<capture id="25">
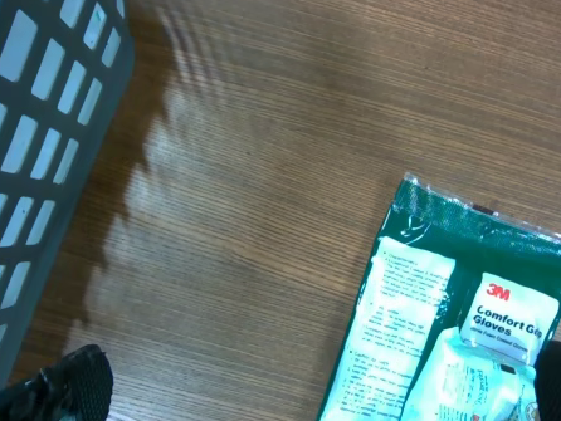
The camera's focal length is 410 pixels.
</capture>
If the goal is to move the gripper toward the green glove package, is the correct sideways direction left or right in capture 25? right
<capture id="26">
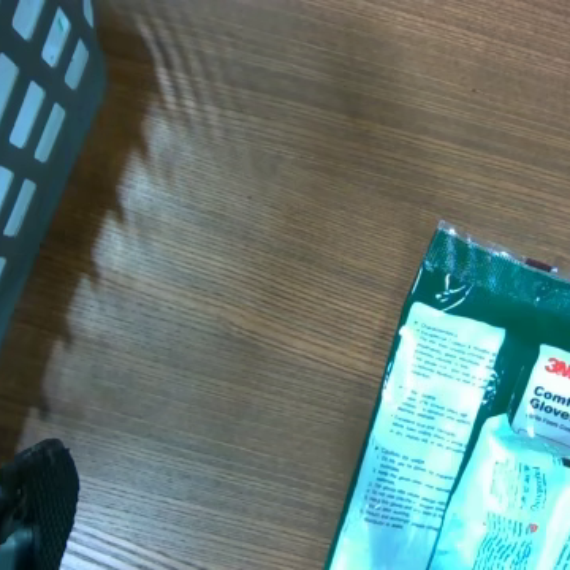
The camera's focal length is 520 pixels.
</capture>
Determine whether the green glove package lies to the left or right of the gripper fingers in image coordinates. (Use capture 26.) right
